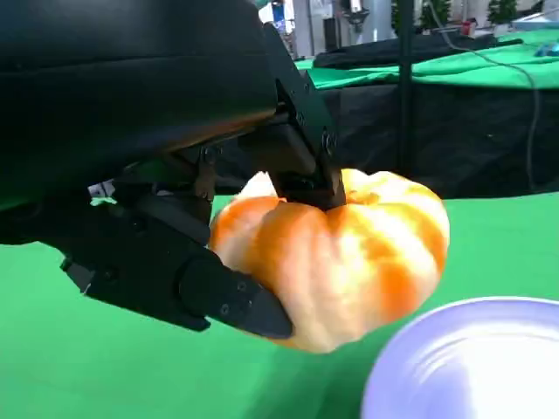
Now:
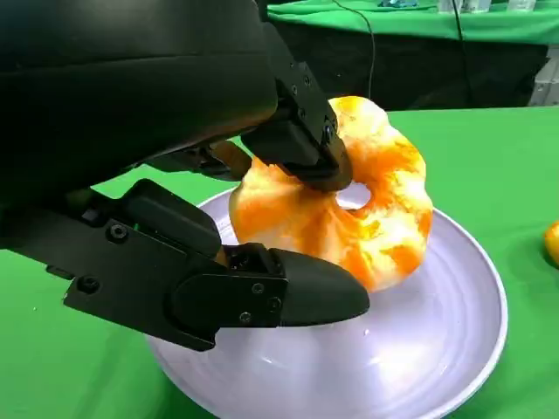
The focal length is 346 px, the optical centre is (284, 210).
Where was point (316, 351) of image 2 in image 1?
out of view
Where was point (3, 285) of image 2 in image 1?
[195, 399]
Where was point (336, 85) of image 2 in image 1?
[487, 145]
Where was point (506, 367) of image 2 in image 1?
out of view
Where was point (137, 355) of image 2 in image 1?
out of view
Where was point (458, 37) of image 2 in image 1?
out of view
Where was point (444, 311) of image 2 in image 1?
out of view
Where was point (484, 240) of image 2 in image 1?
out of view
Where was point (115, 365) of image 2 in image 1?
out of view
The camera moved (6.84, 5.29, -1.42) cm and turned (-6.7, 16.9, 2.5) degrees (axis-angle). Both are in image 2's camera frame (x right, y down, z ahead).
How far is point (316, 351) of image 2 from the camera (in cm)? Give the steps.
Same point in image 1: out of view, so can't triangulate
Estimated depth ≈ 17.7 cm
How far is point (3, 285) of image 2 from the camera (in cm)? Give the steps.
Same point in image 1: (195, 399)
Lens distortion: small
Without the rotation = (195, 399) rotated by (6.7, -16.9, -2.5) degrees = (92, 375)
Disparity in y = 375 − 285 = 90 px
Pixels from centre = 375 − 210 = 165 px
Depth = (focal length × move down − pixels from centre × move ahead) / disparity = (346 × 5.29 − 165 × (-1.42)) / 90 = (1830.34 − (-234.3)) / 90 = 2064.64 / 90 = 22.9 cm
